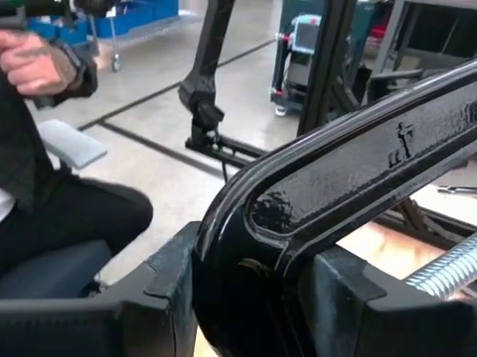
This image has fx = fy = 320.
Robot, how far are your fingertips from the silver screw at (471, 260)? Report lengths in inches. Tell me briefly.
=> Close to 2.9 in.
